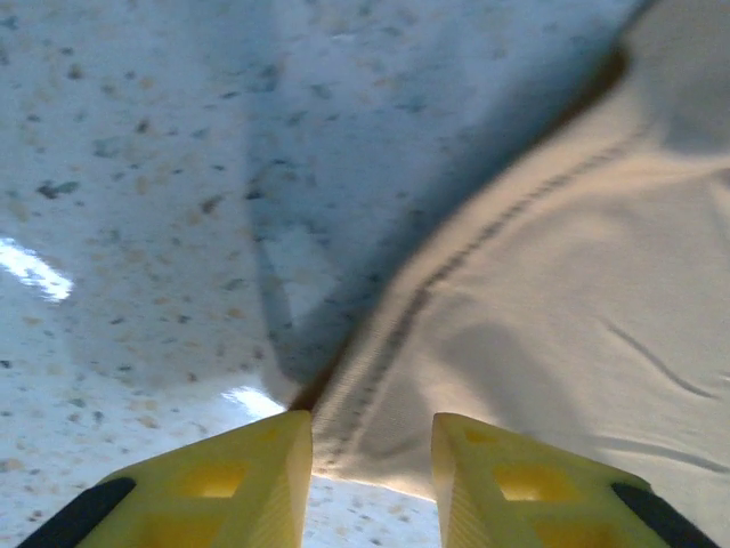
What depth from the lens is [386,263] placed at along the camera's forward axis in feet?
0.344

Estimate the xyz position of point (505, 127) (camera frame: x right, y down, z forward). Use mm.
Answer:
(33, -34, 103)

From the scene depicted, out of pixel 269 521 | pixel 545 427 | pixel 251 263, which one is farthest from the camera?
pixel 545 427

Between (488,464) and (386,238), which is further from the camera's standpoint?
(386,238)

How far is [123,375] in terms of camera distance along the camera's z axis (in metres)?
0.093

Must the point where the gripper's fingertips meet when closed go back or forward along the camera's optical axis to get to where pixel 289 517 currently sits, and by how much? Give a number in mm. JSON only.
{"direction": "back", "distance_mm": 20}

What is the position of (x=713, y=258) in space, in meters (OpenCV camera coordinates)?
(0.113, -0.005, 0.142)

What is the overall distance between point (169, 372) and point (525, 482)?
7.4cm

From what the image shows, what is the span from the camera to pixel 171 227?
3.43 inches

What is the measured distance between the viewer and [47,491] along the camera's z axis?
9.6 cm

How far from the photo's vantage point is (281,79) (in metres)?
0.085

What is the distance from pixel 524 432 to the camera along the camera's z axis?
139mm

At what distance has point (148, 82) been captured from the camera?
0.078 metres

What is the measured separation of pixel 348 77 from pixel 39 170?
2.33 inches

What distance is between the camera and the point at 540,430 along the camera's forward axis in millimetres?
141

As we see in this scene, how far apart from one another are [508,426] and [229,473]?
3.70 inches

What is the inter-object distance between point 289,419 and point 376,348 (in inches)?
1.26

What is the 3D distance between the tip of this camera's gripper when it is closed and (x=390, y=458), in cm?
3.3

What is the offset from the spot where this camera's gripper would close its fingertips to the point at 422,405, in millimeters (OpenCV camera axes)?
(15, 2, 29)

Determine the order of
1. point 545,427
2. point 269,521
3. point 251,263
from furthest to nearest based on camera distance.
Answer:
point 545,427 → point 251,263 → point 269,521

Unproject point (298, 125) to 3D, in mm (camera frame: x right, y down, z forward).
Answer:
(-13, -30, 89)

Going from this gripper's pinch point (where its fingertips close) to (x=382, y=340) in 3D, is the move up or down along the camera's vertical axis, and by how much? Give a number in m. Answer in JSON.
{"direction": "up", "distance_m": 0.018}

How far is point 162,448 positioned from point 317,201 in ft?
0.220

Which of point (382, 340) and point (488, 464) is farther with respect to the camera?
point (382, 340)

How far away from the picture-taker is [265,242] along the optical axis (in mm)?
94

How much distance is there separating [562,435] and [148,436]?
0.408 ft
